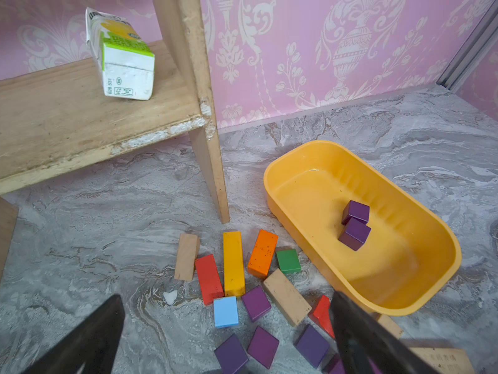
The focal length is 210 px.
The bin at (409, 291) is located 28.8 centimetres from the end effector's fingertips.
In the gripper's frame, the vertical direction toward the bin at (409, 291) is down.
